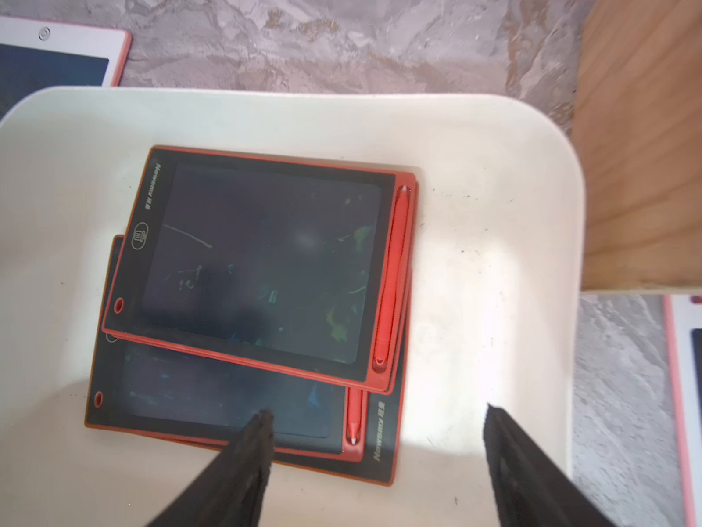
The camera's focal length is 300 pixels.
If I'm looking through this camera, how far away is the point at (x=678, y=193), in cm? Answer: ~10.2 cm
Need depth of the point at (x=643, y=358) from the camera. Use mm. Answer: ~183 mm
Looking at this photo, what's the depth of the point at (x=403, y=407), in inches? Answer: ~8.4 in
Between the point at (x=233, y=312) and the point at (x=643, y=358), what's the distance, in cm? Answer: ~29.1 cm
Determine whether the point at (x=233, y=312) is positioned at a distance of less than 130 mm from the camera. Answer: no
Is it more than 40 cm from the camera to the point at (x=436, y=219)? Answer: no
